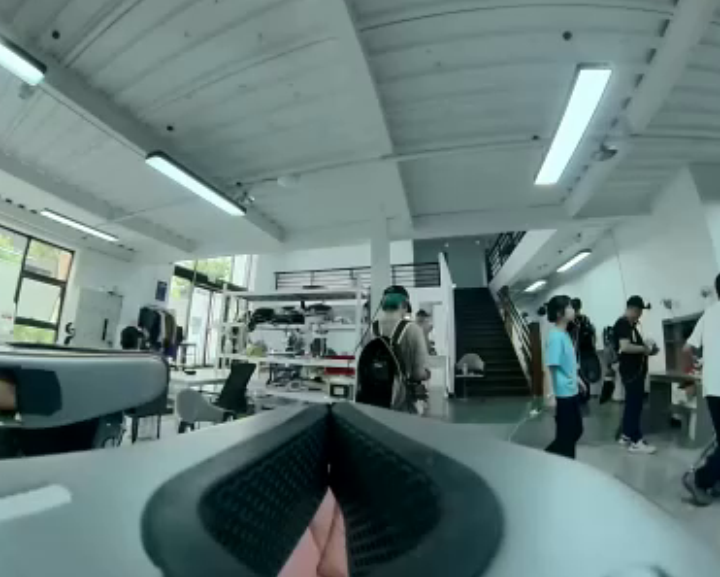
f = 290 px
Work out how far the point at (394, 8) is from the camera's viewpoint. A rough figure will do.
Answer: about 1.16 metres
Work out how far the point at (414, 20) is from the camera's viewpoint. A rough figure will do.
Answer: about 1.23 metres
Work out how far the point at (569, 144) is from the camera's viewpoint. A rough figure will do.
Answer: about 1.60 metres
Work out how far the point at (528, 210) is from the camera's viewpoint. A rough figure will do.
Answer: about 3.36 metres
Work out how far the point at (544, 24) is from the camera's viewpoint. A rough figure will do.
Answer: about 1.15 metres
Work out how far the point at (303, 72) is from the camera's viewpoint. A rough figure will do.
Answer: about 1.58 metres
